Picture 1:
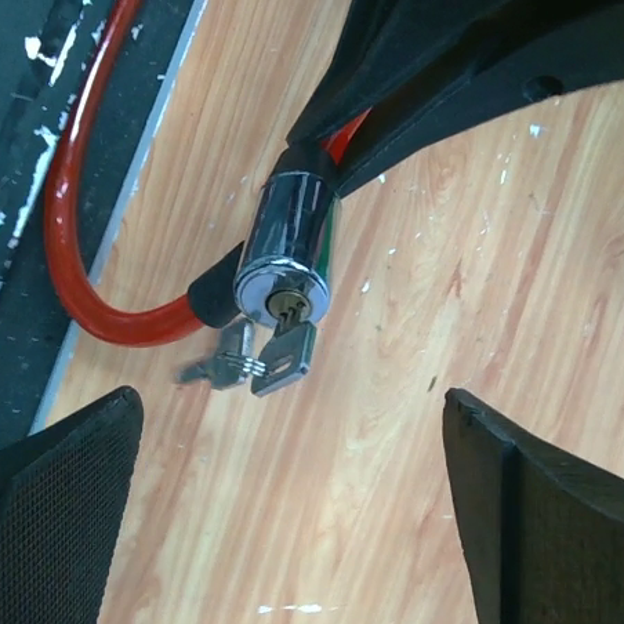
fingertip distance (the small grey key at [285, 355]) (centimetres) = 1.5
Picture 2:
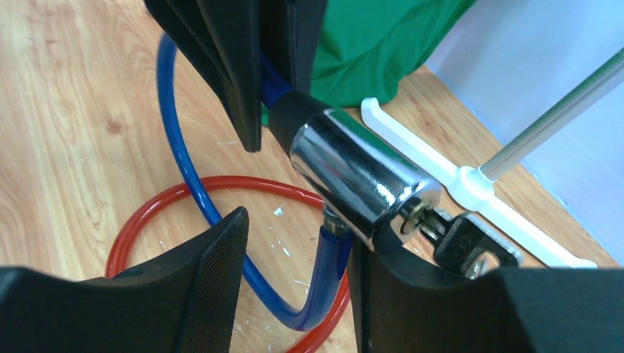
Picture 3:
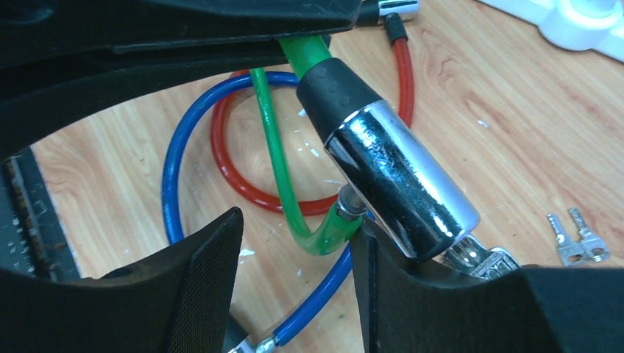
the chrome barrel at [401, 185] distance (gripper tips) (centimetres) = 8.5
